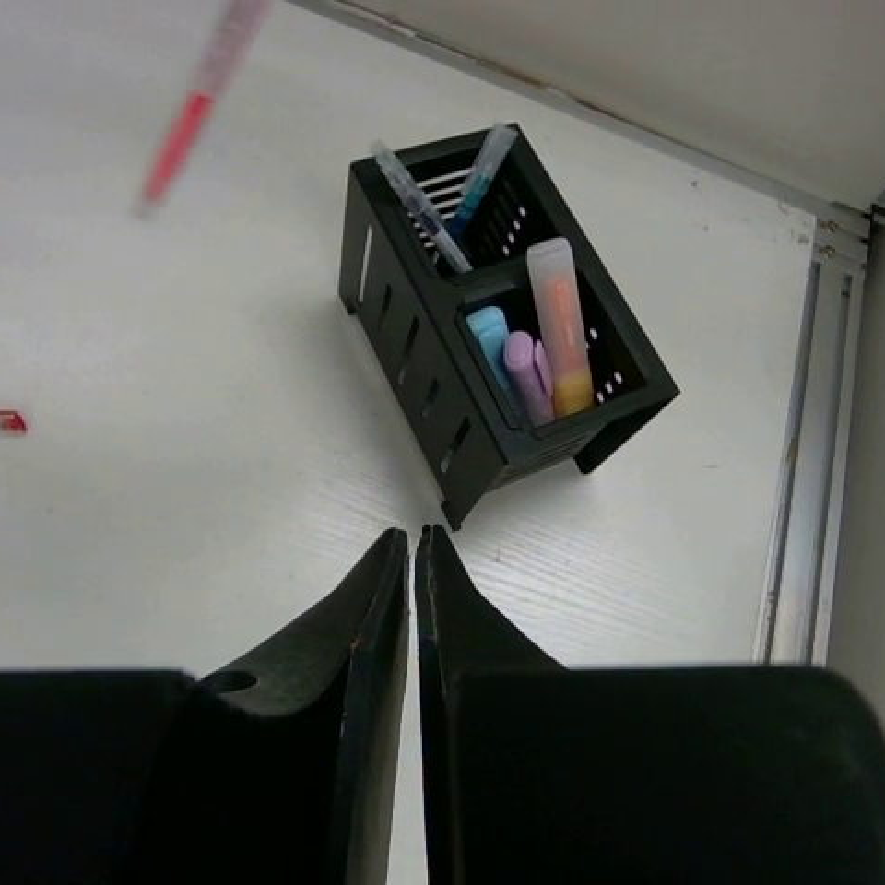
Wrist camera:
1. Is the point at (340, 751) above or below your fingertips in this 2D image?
below
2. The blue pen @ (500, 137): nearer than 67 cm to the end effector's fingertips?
yes
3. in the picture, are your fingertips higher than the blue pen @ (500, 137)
no
